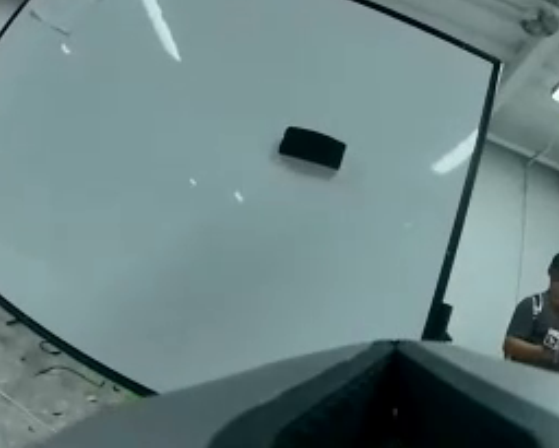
What's farther from the viewpoint: point (280,261) or point (551,62)? -> point (551,62)
What's farther from the viewpoint: point (466,25) or point (527,191)? -> point (527,191)
What's farther from the viewpoint: point (503,151) or point (129,221)? -> point (503,151)
